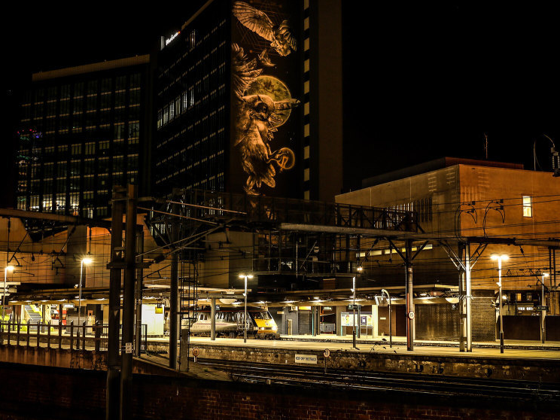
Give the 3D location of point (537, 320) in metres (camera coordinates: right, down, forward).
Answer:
(16.90, 7.25, 46.98)

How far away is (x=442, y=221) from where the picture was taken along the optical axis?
52.0 meters

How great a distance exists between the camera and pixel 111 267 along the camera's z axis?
16719mm

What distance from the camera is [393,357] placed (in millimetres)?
29290

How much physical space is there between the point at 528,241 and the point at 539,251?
54.5 feet

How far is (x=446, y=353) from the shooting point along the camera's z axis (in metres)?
31.2

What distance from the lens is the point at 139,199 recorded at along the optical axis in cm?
1804

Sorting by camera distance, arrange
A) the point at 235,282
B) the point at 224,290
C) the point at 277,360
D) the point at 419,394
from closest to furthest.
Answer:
the point at 419,394 < the point at 277,360 < the point at 224,290 < the point at 235,282

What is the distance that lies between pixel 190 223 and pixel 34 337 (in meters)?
10.4

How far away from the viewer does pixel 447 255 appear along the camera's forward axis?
50.3 m

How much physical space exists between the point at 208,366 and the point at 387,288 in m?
16.6

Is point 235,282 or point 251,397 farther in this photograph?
point 235,282

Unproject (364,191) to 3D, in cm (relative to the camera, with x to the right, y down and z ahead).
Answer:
(727, -159, 6101)

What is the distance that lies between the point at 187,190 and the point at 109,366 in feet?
49.5

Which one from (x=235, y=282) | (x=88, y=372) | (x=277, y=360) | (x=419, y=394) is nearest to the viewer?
(x=419, y=394)

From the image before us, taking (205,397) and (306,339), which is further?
(306,339)

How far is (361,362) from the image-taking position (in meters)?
30.5

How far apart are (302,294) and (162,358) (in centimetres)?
2765

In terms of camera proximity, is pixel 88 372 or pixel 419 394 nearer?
pixel 419 394

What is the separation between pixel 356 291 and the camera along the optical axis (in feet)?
152

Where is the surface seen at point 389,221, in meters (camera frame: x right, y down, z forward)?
(8.51, 0.90, 55.23)

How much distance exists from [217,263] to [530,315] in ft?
116

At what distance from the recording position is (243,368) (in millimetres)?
30043
